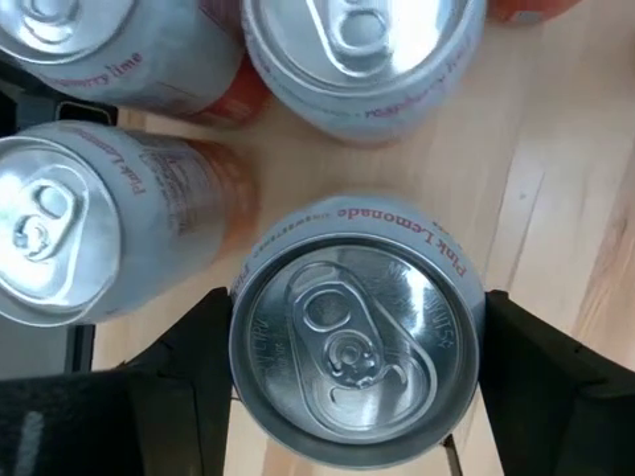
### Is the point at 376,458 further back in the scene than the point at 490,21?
no

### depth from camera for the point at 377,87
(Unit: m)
0.101 meters

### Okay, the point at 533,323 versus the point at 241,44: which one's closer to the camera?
the point at 533,323

